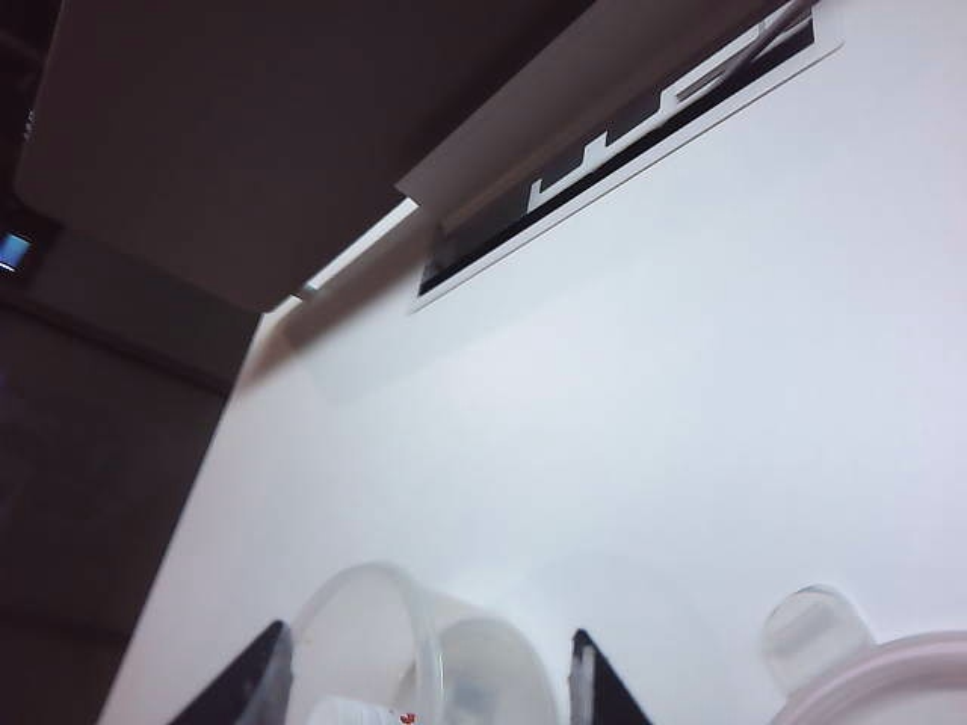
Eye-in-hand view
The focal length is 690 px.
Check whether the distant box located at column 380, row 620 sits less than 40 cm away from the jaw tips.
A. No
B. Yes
B
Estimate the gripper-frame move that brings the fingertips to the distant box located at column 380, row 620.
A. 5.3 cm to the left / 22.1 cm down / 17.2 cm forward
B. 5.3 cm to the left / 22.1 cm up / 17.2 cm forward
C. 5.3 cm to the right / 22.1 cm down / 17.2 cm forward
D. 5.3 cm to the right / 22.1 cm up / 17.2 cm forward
A
